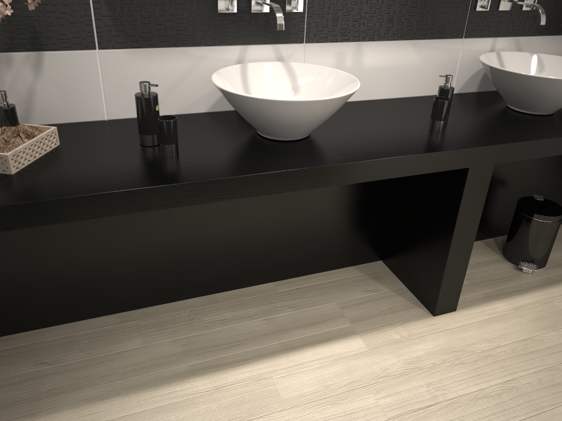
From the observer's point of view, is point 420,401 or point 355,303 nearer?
point 420,401

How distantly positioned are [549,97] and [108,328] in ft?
7.12

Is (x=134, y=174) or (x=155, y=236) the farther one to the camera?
(x=155, y=236)

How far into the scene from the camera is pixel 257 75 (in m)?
2.04

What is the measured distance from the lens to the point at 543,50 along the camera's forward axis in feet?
8.63

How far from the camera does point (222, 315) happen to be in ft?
7.26

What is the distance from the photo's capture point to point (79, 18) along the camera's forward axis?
178cm

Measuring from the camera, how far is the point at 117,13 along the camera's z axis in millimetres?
1819

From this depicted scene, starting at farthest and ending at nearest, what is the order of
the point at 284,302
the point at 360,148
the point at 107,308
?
the point at 284,302 → the point at 107,308 → the point at 360,148

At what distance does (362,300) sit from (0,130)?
1.68 metres

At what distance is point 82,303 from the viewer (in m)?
2.11

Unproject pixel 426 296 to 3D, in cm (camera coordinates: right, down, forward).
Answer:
(68, 48, 229)

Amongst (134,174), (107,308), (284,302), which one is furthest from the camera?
(284,302)

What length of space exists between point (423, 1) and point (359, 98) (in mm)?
519

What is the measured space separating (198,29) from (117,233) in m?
0.90

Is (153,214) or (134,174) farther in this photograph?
(153,214)

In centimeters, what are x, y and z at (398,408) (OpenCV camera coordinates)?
(44, 79, 181)

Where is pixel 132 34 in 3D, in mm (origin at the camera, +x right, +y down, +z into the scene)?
(-571, -617, 1871)

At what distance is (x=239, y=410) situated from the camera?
1.77 meters

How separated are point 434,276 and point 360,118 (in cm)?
79

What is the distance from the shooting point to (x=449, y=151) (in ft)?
6.00

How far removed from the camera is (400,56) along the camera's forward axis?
2331mm

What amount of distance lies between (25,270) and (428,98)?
1999 mm
